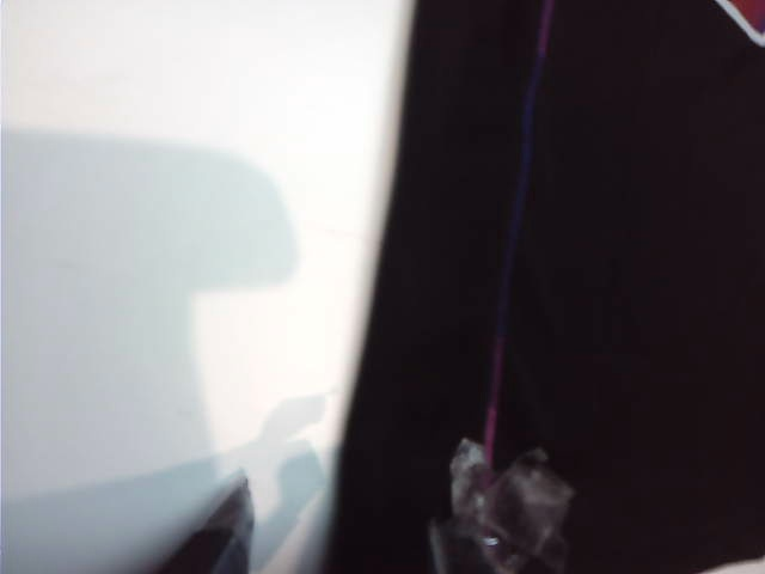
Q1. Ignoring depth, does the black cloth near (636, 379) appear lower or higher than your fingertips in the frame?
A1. higher

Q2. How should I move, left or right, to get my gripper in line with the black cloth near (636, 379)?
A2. right

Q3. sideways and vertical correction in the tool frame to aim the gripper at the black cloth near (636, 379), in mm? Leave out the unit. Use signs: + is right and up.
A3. (95, -43)

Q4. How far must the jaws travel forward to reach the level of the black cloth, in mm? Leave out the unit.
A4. 90

